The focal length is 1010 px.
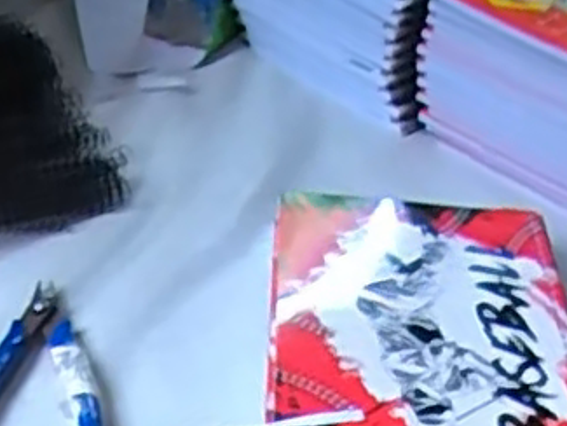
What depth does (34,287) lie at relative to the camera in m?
0.535

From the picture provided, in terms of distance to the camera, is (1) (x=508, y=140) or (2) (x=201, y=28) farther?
(2) (x=201, y=28)

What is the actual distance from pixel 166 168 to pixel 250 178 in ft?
0.173

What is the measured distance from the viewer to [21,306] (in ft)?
1.709

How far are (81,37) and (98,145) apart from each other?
0.510 ft

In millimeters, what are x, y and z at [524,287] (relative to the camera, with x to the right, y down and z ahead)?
(124, 38, 522)

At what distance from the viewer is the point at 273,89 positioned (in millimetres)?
721

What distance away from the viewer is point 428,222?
1.837ft

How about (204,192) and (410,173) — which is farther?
(410,173)

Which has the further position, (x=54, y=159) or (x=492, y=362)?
(x=54, y=159)

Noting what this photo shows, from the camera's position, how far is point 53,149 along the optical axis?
62.0 centimetres

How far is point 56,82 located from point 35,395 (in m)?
0.246

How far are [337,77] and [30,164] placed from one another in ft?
0.707

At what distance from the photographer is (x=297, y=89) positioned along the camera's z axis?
711 millimetres

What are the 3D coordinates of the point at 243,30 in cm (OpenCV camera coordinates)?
(-3.0, -13.5, 74.7)

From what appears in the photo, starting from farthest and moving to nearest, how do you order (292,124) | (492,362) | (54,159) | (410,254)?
(292,124)
(54,159)
(410,254)
(492,362)

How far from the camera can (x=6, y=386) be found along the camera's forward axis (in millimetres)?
484

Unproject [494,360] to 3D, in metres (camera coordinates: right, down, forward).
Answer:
(0.101, 0.070, 0.484)

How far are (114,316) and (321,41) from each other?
0.254 metres

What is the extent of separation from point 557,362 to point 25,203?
305mm

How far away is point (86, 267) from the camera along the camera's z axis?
560 millimetres

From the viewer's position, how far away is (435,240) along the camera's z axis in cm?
54.7

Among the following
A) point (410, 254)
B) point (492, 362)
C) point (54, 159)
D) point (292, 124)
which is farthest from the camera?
point (292, 124)
